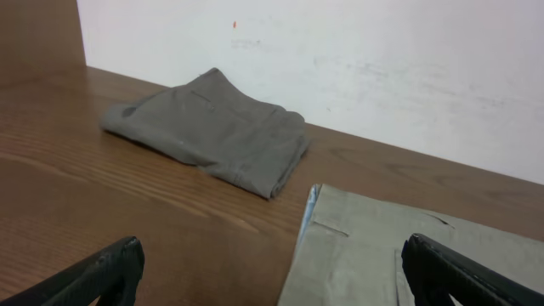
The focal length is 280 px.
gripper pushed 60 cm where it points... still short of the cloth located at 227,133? no
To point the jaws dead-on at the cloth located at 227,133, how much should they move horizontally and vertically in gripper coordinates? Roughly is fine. 7 cm left, 9 cm down
